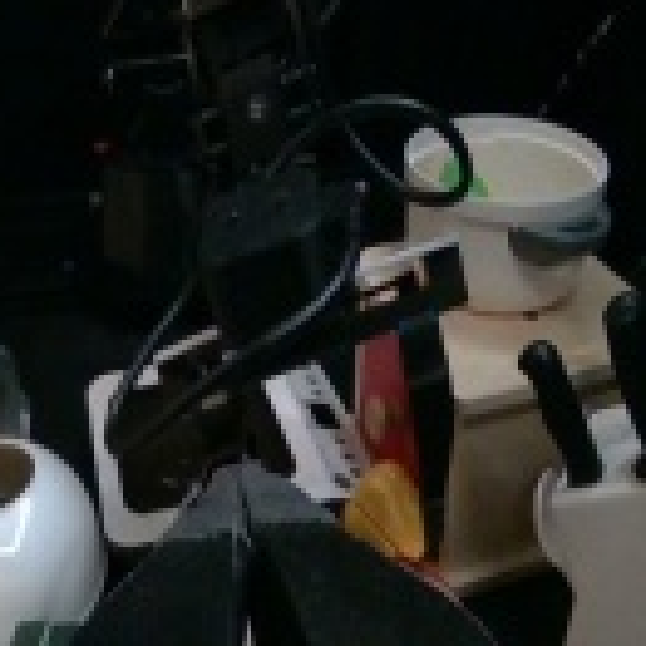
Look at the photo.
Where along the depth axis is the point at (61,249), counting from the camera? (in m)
Around 0.869 meters
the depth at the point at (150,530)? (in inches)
Around 19.3 inches
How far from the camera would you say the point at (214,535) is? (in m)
Around 0.108 meters
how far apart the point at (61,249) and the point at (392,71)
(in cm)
Around 42.9 centimeters
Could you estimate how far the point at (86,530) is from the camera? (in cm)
Around 45.2 centimeters
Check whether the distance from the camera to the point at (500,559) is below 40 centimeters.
No
